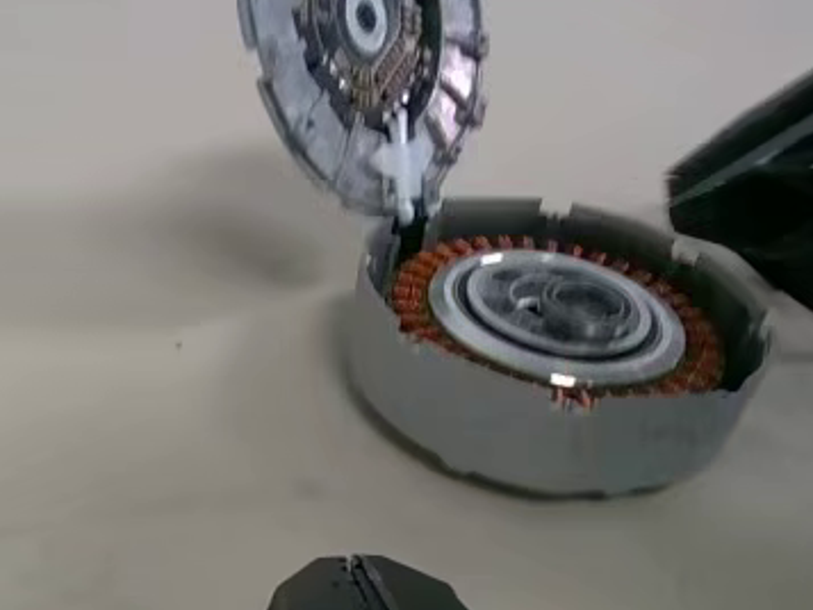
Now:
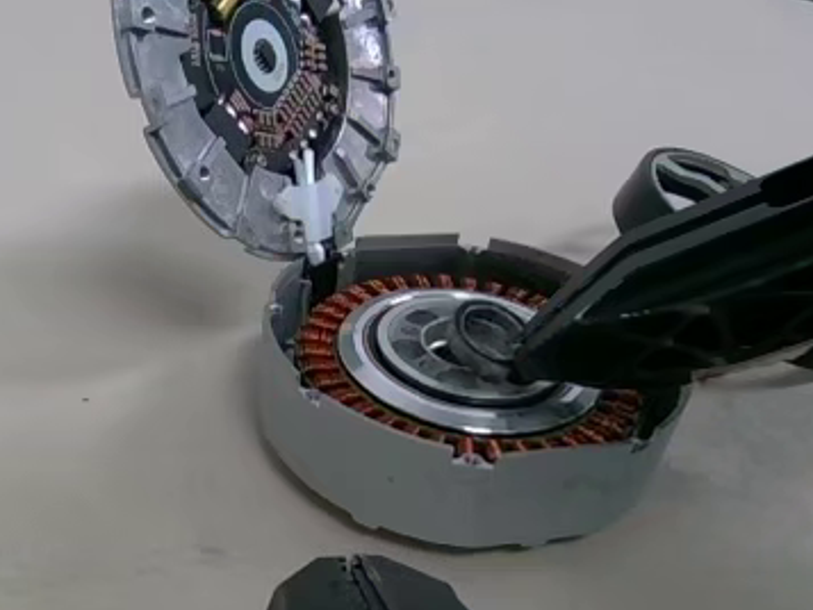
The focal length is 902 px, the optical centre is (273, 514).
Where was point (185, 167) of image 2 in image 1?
[293, 119]
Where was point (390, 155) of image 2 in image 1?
[476, 120]
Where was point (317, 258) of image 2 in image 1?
[407, 216]
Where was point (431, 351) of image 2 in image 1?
[521, 307]
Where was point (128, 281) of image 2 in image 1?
[215, 237]
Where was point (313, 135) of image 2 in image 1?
[407, 96]
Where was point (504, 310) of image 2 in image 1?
[586, 272]
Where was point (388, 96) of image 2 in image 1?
[477, 62]
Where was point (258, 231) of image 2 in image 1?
[355, 185]
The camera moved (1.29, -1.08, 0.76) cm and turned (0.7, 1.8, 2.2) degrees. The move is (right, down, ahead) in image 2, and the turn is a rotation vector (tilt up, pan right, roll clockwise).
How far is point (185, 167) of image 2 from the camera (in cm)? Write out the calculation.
Match in image 1: (293, 119)
Lens distortion: small
Corrected for the turn = (293, 119) rotated by (-0.7, -1.8, -2.2) degrees = (250, 132)
Disparity in x = 250 - 185 = 65 px
Pixels from centre = 250 - 273 = -23 px
Depth = (focal length × move right - pixels from centre × move ahead) / disparity = (902 × 1.29 - (-23) × 0.76) / 65 = (1163.58 - (-17.48)) / 65 = 1181.06 / 65 = 18.2 cm
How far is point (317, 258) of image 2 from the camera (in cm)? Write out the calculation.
Match in image 1: (407, 216)
Lens distortion: small
Corrected for the turn = (407, 216) rotated by (-0.7, -1.8, -2.2) degrees = (366, 225)
Disparity in x = 366 - 317 = 49 px
Pixels from centre = 366 - 273 = 93 px
Depth = (focal length × move right - pixels from centre × move ahead) / disparity = (902 × 1.29 - 93 × 0.76) / 49 = (1163.58 - 70.68) / 49 = 1092.9 / 49 = 22.3 cm
